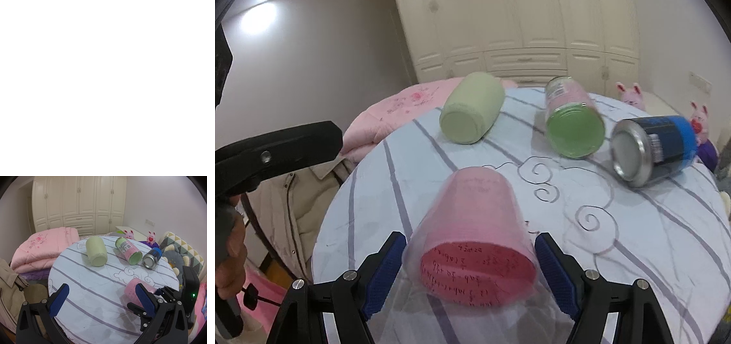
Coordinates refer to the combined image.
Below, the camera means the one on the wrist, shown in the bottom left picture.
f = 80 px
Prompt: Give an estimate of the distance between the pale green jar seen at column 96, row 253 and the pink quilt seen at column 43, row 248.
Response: Around 71.8 cm, point to point.

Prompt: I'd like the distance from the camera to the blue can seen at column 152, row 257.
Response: 25.5 cm, roughly.

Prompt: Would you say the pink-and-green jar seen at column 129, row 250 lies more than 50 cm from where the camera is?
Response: no

